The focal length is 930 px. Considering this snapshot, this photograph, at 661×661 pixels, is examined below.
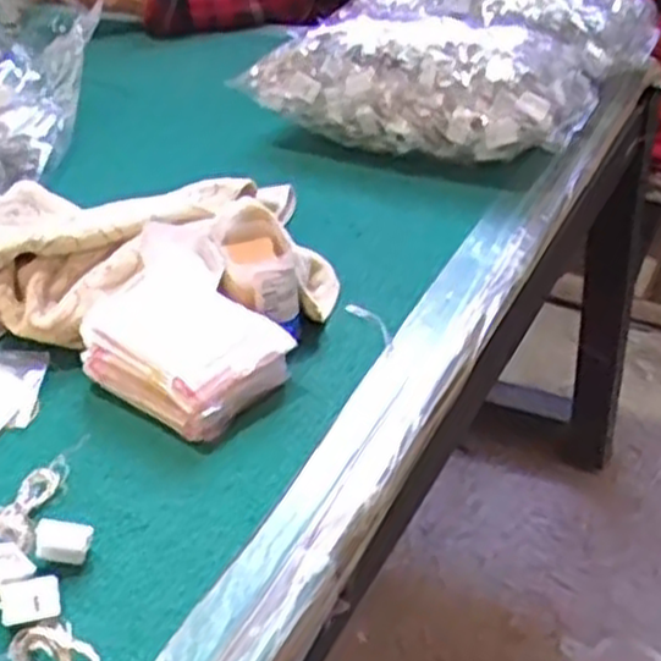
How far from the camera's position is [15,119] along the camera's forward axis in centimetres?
88.3

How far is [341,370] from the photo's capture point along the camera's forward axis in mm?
609

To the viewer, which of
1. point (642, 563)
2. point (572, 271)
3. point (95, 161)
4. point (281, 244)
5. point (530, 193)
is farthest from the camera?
point (572, 271)

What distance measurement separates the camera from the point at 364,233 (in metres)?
0.751

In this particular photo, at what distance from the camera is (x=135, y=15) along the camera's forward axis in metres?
1.209

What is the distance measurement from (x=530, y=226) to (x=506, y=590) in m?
0.598

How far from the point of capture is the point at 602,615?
1116 millimetres

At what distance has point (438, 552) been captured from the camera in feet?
4.054

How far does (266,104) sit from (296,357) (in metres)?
0.376

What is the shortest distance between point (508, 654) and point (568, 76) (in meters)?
0.658

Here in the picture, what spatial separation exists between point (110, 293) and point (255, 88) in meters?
0.337

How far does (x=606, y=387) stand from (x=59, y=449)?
32.83 inches

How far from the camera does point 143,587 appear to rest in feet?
1.532

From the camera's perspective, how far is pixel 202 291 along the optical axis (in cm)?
60.3

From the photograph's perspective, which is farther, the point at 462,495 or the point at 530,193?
the point at 462,495

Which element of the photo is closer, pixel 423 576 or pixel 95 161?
pixel 95 161

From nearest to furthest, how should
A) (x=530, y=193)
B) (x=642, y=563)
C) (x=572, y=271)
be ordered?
(x=530, y=193) → (x=642, y=563) → (x=572, y=271)

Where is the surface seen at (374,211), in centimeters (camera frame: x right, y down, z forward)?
(3.6, -9.7, 76.9)

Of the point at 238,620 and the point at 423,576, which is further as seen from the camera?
the point at 423,576

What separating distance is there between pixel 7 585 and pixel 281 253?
27.6 centimetres

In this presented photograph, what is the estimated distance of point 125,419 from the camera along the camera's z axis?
1.898ft

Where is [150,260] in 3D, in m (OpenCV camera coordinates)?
(-0.118, -0.045, 0.613)

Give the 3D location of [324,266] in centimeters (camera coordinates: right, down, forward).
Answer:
(-0.4, -4.6, 67.8)
